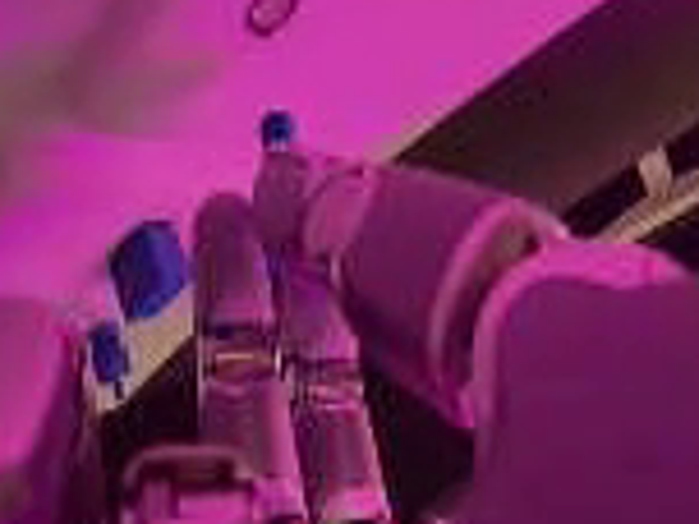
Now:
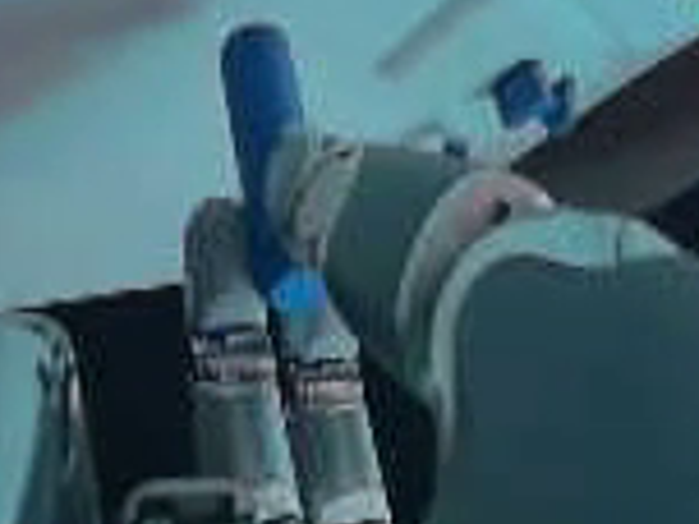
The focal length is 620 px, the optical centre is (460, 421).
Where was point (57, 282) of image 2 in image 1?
out of view
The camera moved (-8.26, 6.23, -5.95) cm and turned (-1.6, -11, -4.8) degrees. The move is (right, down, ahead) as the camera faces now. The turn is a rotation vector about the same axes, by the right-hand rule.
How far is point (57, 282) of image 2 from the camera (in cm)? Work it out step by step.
Match in image 1: out of view, so can't triangulate
Depth ≈ 23.3 cm
